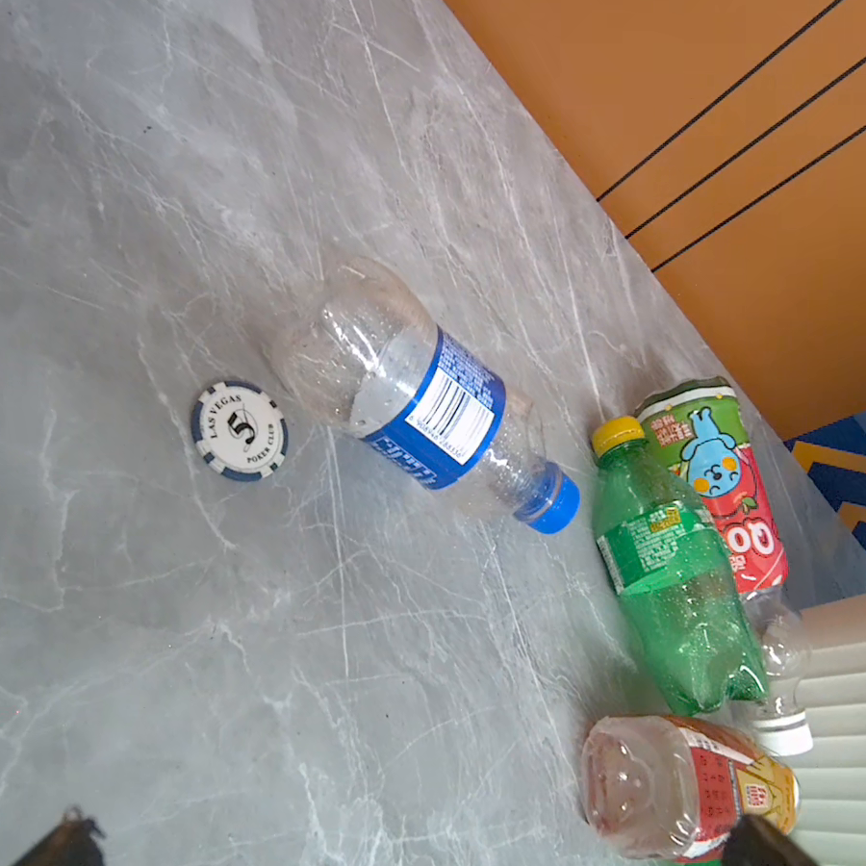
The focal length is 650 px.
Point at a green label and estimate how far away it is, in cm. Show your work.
Position in the image: (652, 551)
Edge pixels: (607, 568), (710, 528)
Size in the image = sqrt((710 - 607)^2 + (568 - 528)^2) = 110 px
Physical size ≈ 5.7 cm
Depth = focal length * physical size / size in the image = 650 * 5.7 / 110 = 33.7 cm
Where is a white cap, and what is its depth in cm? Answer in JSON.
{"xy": [787, 735], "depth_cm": 37.1}
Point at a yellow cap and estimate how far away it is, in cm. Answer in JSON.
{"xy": [621, 431], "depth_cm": 38.4}
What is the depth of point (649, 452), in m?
0.383
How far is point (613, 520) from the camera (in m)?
0.368
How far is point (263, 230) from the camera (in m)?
0.302
